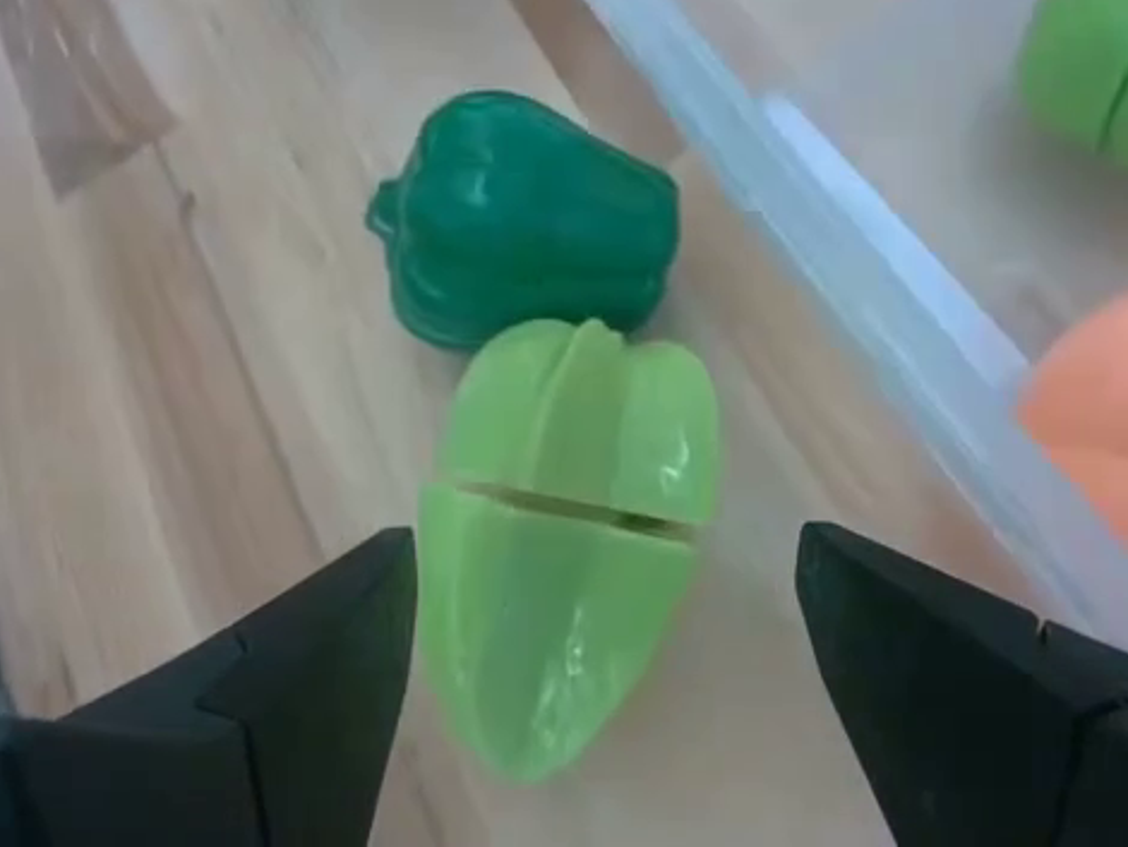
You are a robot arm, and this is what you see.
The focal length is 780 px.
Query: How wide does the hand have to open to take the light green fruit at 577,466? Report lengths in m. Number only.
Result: 0.044
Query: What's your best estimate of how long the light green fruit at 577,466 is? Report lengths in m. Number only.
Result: 0.069
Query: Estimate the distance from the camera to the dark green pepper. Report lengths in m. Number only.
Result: 0.131
